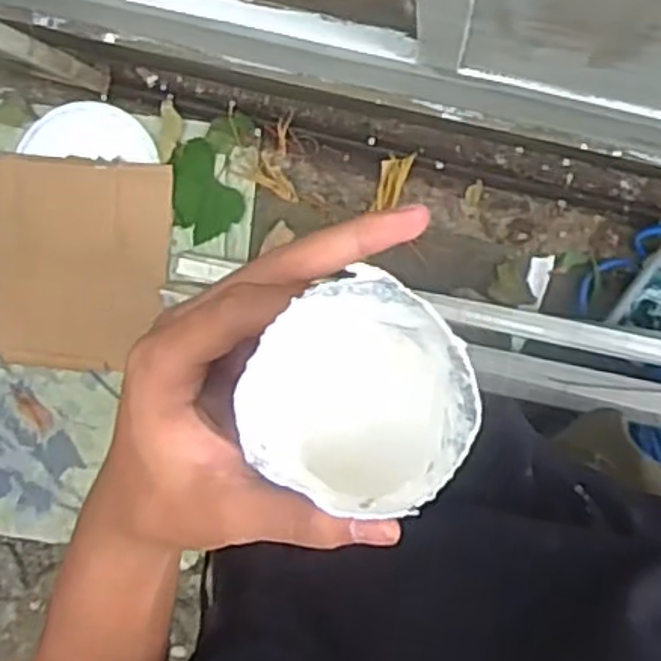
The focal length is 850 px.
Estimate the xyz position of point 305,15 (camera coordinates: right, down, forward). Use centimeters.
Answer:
(-2.9, -37.4, 96.8)

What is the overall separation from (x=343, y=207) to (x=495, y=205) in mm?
272

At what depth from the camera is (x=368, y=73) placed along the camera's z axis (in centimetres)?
127.4

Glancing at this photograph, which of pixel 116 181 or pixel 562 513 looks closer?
pixel 562 513

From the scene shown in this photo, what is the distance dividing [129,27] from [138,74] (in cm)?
18.5

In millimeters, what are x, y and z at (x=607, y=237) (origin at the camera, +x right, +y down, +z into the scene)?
(482, -165, 1478)

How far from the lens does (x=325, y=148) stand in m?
1.529

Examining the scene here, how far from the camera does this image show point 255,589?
0.502 meters

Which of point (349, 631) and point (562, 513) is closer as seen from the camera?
point (349, 631)

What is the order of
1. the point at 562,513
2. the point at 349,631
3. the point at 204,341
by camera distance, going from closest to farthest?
the point at 204,341, the point at 349,631, the point at 562,513

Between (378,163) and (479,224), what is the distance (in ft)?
0.692

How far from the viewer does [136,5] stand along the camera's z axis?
1012 mm

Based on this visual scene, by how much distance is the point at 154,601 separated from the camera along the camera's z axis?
0.388 meters

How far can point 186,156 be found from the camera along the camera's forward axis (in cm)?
154.2

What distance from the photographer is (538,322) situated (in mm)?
1267

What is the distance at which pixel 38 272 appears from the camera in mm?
1577

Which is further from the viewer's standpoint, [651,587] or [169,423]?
[651,587]

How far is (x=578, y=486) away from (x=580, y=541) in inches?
4.42

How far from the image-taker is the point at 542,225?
1.486 metres

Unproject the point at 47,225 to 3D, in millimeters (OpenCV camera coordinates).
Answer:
(-533, -199, 1566)

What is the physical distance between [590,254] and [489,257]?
17.3 centimetres

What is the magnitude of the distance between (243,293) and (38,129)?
1.442 metres

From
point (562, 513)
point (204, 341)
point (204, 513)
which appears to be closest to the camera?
point (204, 341)
